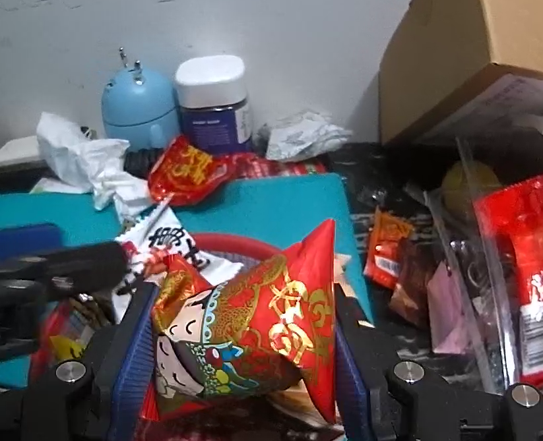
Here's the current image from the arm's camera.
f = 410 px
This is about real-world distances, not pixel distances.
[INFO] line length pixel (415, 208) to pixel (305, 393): 25.2 centimetres
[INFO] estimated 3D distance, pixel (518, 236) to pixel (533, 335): 6.4 centimetres
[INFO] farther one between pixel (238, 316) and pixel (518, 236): pixel (518, 236)
